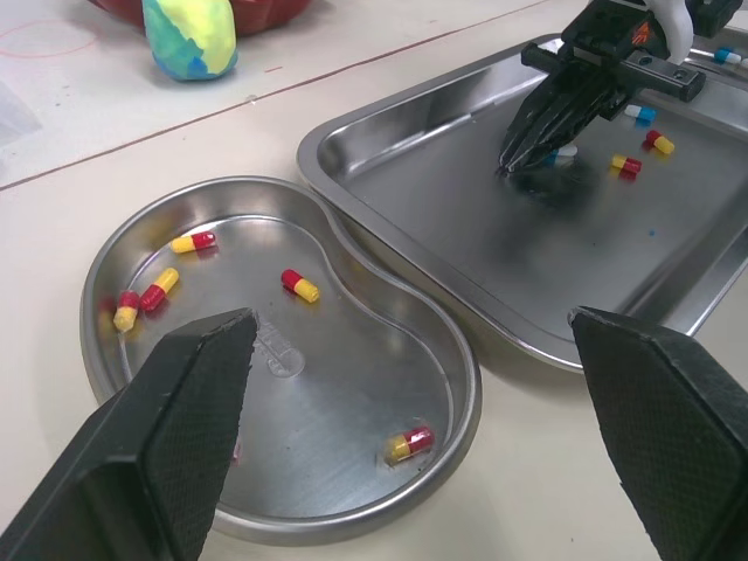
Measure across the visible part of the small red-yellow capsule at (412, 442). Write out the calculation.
True span: about 1.8 cm
Opposite edges: (385, 453), (433, 434)
Span in pixels = sqrt((433 - 385)^2 + (453 - 434)^2) = 52 px
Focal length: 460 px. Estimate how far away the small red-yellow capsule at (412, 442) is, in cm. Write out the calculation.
Distance from the camera = focal length * true span / span in pixels = 460 * 1.8 / 52 = 15.9 cm
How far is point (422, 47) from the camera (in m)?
0.398
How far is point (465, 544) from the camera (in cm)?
13.8
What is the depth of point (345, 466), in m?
0.156
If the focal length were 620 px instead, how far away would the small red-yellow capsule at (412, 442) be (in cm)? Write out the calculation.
Distance from the camera = focal length * true span / span in pixels = 620 * 1.8 / 52 = 21.5 cm
